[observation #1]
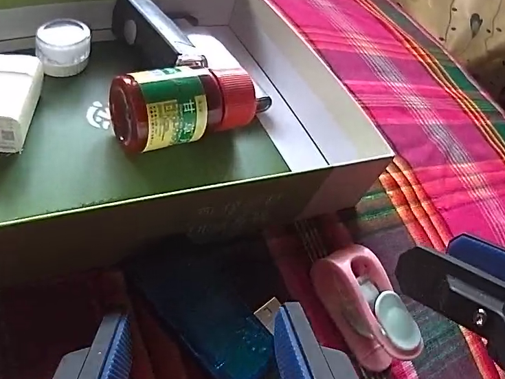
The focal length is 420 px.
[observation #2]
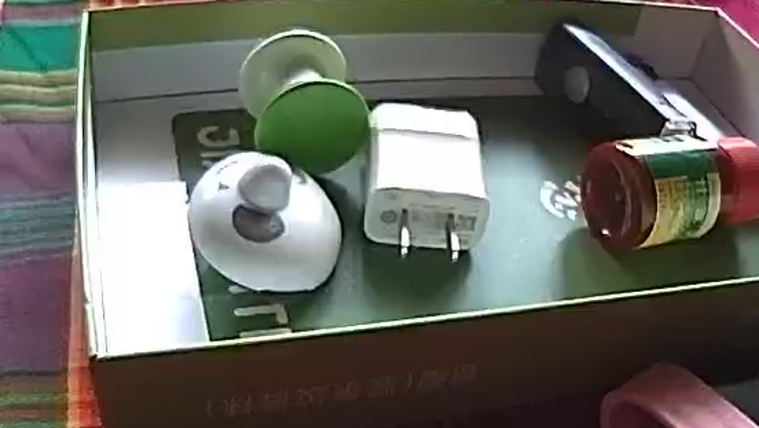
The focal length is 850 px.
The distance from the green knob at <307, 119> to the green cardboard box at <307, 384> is 9.2 centimeters.
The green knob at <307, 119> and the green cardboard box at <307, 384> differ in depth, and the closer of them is the green cardboard box.
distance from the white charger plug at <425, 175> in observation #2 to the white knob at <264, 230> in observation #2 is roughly 4.9 centimeters
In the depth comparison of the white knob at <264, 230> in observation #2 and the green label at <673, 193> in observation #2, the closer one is the white knob.
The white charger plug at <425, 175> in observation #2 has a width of 3.2 centimeters.
